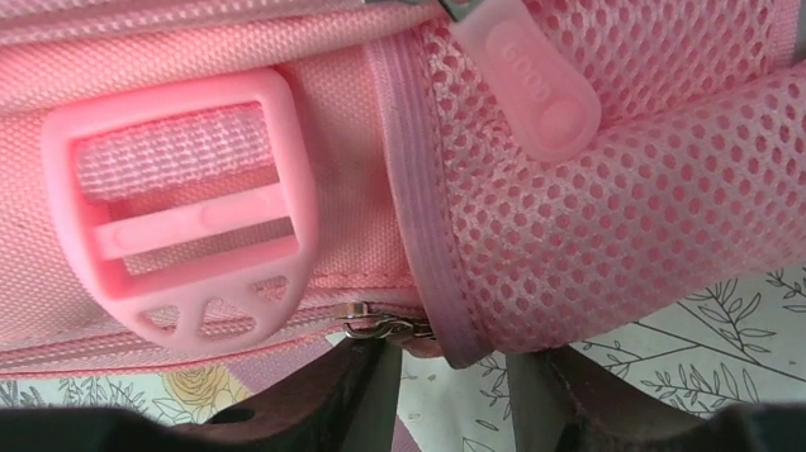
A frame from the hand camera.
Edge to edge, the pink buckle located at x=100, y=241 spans 35 mm.
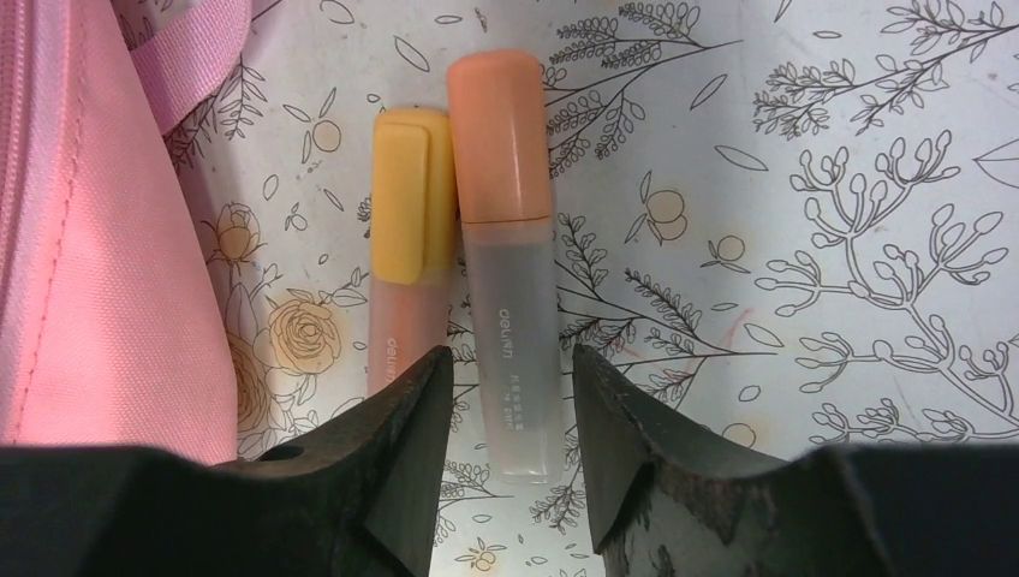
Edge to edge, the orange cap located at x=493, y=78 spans 23 mm.
